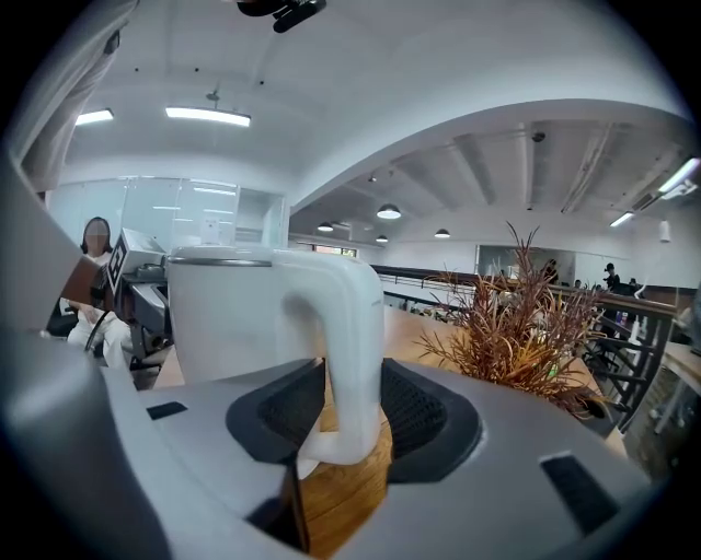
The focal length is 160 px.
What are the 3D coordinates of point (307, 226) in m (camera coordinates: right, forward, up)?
(-1.653, 5.995, 1.981)

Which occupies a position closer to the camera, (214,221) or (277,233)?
(214,221)

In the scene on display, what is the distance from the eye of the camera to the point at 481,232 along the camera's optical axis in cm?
511.5

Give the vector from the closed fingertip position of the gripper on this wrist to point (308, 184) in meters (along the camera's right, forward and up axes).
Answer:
(-0.761, 2.592, 1.767)

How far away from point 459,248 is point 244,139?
7.485 meters

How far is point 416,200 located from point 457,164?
2274mm

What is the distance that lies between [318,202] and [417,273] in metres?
5.588

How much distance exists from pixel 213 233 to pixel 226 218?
37.3 centimetres

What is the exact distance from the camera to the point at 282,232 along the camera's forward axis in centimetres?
328.1

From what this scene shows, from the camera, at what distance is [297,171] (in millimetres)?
3164

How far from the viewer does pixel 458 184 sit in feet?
13.111

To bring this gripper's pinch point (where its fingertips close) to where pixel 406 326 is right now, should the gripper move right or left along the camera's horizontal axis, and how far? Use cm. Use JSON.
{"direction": "right", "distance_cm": 26.0}

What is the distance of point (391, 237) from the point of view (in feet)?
26.590

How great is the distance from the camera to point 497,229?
4.658m

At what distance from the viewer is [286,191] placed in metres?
3.133

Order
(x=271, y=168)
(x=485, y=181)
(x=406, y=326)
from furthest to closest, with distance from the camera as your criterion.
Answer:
(x=485, y=181)
(x=271, y=168)
(x=406, y=326)

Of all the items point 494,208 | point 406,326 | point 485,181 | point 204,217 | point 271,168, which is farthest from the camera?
point 494,208

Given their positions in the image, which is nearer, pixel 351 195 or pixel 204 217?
pixel 204 217

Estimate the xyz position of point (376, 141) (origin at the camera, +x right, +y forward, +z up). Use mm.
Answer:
(263, 1430, 1441)

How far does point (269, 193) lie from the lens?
295.3cm

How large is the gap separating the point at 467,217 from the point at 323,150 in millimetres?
5833

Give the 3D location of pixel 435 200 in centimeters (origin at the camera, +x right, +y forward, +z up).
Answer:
(302.5, 525.2, 282.6)

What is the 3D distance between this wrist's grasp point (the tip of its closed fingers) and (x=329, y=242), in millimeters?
6852

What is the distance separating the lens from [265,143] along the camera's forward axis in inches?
103.33

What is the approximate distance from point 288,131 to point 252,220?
2198mm
